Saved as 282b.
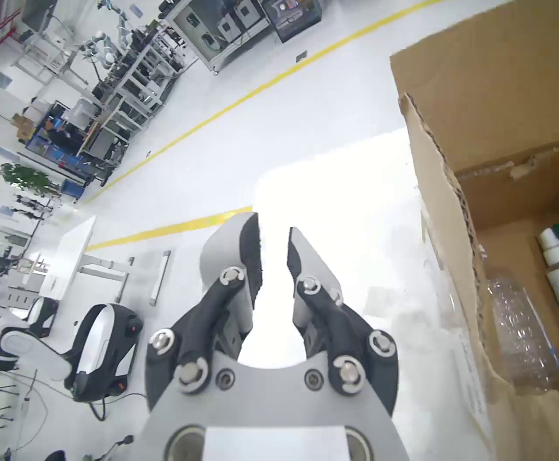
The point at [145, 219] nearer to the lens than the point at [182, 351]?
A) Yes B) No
B) No

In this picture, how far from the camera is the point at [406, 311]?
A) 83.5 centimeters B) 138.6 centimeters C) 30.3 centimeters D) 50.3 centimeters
C) 30.3 centimeters

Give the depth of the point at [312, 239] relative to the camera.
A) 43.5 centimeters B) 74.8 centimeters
A) 43.5 centimeters

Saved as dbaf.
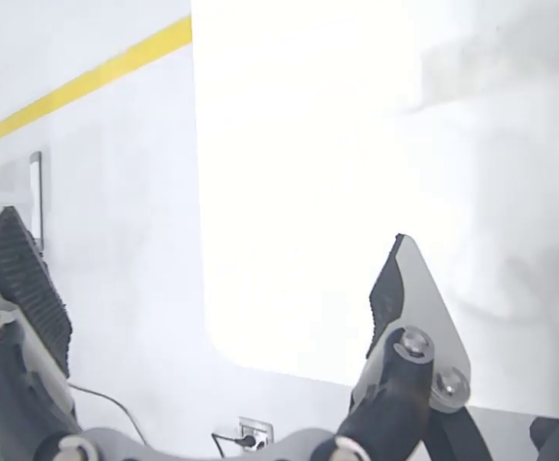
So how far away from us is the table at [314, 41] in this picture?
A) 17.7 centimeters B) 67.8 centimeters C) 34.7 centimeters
C) 34.7 centimeters

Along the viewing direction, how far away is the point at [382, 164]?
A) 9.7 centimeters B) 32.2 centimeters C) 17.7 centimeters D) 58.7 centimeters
B) 32.2 centimeters

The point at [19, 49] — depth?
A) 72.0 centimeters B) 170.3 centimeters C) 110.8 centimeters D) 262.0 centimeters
B) 170.3 centimeters

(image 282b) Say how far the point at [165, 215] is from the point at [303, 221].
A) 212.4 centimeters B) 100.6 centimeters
A) 212.4 centimeters

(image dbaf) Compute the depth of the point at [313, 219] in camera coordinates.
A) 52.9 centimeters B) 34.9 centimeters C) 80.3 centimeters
B) 34.9 centimeters

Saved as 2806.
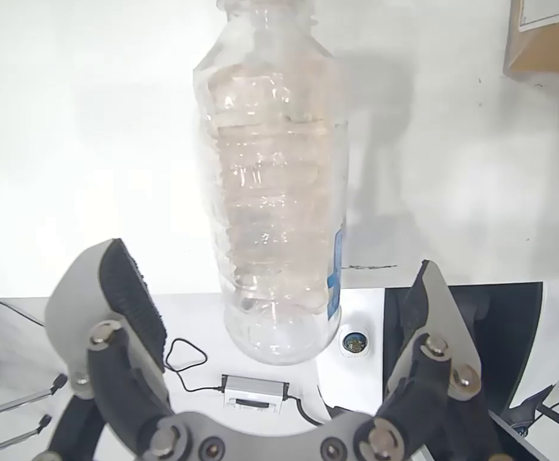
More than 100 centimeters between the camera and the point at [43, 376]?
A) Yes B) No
A) Yes

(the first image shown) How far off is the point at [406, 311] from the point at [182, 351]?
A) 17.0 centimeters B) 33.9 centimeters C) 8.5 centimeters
B) 33.9 centimeters

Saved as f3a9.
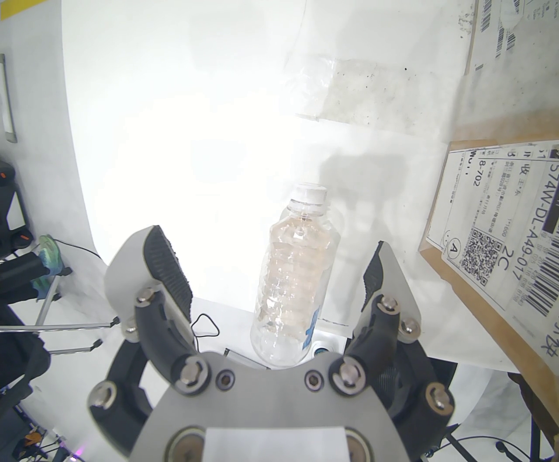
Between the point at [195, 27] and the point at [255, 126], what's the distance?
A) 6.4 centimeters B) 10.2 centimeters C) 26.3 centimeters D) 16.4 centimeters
B) 10.2 centimeters

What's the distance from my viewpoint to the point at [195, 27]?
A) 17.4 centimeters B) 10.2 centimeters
A) 17.4 centimeters

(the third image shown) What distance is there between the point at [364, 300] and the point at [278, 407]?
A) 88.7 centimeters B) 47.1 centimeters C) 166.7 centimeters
A) 88.7 centimeters

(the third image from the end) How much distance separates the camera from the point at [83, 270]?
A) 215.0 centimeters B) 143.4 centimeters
B) 143.4 centimeters

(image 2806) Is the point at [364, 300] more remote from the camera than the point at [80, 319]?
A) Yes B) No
A) Yes

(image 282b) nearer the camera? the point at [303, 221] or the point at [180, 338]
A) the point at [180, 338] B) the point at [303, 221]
A) the point at [180, 338]

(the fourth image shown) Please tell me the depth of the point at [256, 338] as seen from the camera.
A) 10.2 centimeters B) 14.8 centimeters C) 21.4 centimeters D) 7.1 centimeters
C) 21.4 centimeters

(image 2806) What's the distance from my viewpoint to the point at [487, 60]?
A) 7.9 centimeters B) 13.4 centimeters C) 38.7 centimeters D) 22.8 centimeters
B) 13.4 centimeters

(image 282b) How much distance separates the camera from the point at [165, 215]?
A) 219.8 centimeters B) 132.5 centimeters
A) 219.8 centimeters

